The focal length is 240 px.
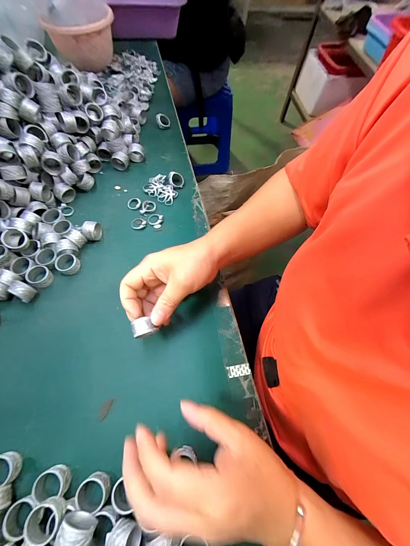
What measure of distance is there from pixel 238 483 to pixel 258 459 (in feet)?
0.082

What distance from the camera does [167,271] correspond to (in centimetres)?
25.7

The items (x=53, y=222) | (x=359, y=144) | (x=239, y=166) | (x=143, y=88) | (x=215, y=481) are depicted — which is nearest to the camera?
(x=215, y=481)

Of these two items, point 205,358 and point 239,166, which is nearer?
point 205,358

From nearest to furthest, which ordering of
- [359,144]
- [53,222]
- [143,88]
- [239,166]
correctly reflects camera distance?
[359,144] → [53,222] → [143,88] → [239,166]

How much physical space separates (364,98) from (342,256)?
134mm

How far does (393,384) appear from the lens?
153mm

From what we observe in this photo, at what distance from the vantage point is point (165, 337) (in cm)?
30.2

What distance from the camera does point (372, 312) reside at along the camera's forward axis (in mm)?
164

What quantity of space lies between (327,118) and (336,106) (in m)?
0.056

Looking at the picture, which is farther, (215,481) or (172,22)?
(172,22)

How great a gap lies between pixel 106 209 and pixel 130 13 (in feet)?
1.823

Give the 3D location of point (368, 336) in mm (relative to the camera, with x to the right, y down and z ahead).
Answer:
(116, 45, 167)

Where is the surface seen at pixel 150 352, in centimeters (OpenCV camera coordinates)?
(-6.7, 9.8, 29.3)

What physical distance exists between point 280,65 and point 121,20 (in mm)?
1402

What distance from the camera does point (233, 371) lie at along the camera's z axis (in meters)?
0.287

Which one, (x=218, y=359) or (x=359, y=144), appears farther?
(x=218, y=359)

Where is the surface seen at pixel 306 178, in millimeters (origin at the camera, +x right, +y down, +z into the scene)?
(115, -108, 269)

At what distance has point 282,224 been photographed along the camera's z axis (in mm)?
306

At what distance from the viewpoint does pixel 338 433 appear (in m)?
0.188

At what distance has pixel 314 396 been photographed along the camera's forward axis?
0.698 ft

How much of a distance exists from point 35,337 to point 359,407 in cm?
34.4

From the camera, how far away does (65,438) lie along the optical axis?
0.825 ft
